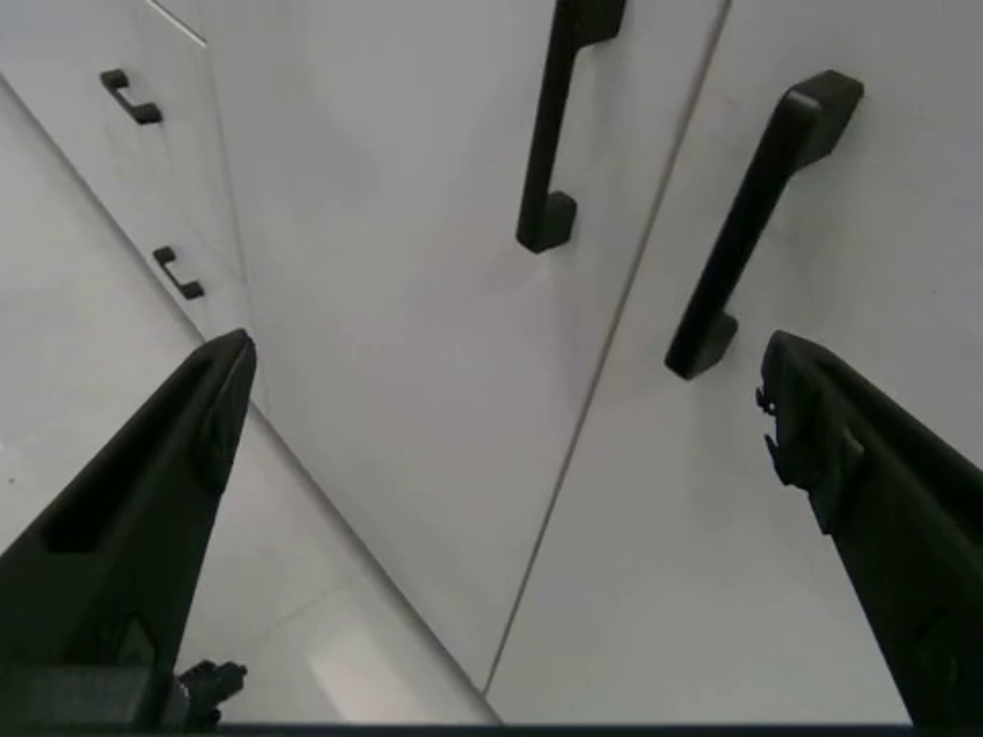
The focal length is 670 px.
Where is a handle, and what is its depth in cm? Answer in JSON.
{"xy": [814, 109], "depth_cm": 15.0}
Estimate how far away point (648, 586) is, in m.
0.316
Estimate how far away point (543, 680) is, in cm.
46.3
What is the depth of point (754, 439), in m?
0.229
